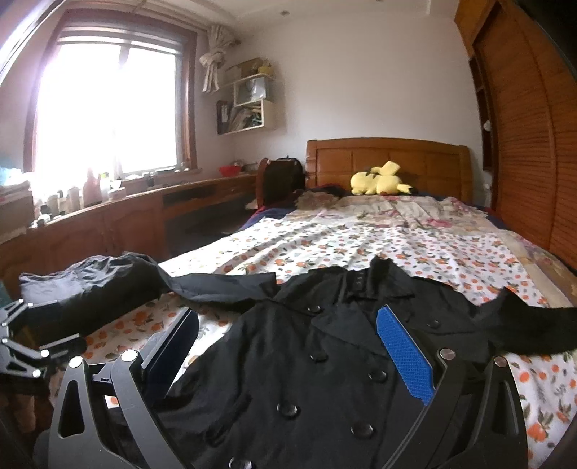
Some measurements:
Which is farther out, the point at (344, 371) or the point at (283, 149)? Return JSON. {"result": "point at (283, 149)"}
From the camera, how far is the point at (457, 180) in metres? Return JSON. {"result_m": 1.38}
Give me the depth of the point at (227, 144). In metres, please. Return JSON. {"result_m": 2.19}
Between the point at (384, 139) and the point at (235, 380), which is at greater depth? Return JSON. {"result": "point at (384, 139)"}
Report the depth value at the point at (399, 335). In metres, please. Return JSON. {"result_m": 0.08}
